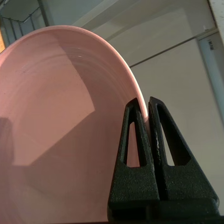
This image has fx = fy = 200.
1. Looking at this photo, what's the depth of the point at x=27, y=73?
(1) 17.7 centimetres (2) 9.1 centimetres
(1) 17.7 centimetres
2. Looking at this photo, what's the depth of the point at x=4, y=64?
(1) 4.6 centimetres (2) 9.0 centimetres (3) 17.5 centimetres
(3) 17.5 centimetres
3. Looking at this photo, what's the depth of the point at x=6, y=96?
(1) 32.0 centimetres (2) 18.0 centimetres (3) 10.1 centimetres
(2) 18.0 centimetres
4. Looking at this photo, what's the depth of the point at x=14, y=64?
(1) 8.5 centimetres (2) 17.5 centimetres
(2) 17.5 centimetres
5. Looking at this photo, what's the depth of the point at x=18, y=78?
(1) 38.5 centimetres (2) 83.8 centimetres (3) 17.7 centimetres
(3) 17.7 centimetres
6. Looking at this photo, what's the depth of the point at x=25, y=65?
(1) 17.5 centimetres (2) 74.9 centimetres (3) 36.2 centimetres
(1) 17.5 centimetres
